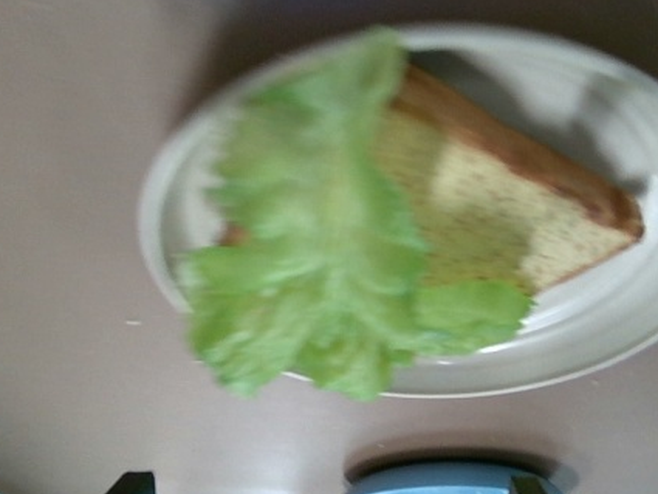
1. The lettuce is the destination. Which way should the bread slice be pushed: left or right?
left
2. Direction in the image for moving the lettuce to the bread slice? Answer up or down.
up
